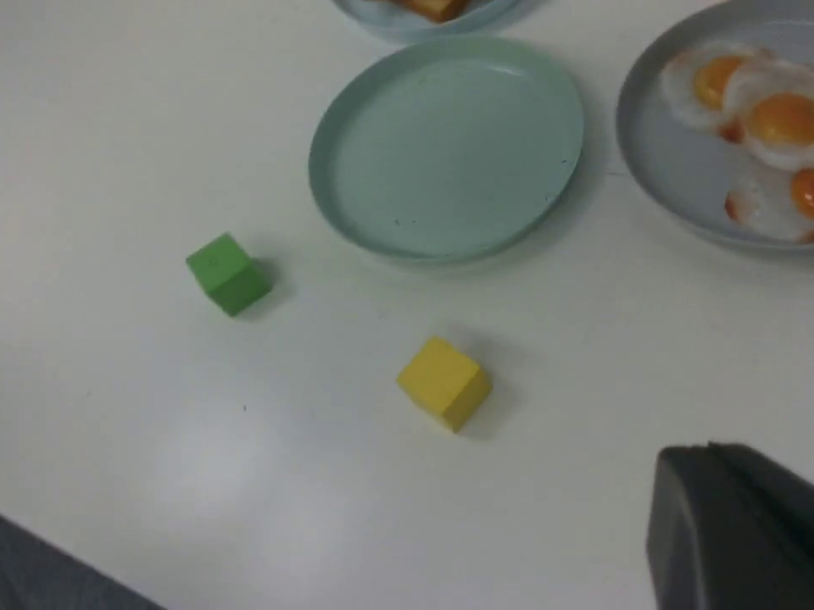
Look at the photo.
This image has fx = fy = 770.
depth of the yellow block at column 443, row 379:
419mm
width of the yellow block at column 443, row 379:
46mm
